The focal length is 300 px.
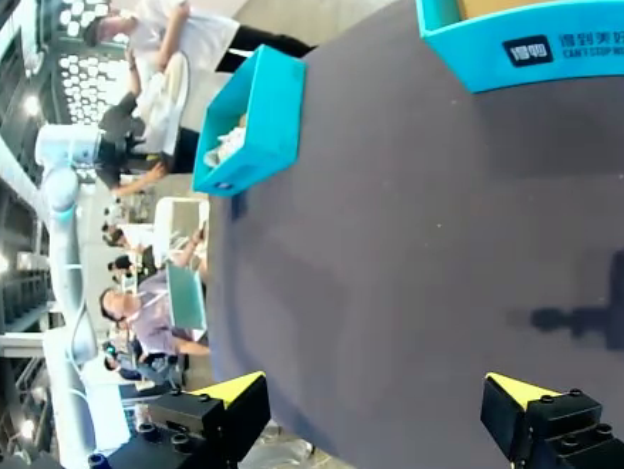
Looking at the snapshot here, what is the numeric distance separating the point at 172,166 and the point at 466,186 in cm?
197.8

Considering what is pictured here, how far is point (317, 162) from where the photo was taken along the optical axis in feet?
2.024

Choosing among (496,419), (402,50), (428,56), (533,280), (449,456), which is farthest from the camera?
(402,50)

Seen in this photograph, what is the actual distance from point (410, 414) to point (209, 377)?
12.930 feet

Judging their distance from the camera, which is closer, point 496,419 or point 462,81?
point 496,419

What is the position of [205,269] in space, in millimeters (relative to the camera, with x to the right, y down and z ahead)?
(-638, 187, 1689)

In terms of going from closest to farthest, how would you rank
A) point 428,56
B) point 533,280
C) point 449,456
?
point 533,280 → point 449,456 → point 428,56

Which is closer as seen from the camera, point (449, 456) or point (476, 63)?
point (476, 63)

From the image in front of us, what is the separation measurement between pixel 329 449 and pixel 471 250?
0.504 metres

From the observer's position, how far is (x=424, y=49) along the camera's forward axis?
0.433 m

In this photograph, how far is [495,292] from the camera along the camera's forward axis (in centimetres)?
31.2

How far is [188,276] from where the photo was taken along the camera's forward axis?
1.631m

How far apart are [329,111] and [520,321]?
539 mm

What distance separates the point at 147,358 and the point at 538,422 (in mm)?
5137

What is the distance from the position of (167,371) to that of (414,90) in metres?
5.171

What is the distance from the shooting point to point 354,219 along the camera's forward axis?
515 mm

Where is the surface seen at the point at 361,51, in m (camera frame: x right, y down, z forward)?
(0.084, -0.400, 0.559)

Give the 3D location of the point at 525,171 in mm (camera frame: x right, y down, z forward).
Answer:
(256, -88, 295)

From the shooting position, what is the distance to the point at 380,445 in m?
0.417

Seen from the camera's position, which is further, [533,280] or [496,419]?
[533,280]

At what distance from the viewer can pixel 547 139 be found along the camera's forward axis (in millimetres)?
272

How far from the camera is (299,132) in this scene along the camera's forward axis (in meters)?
0.685

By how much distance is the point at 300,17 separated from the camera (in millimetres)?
2519
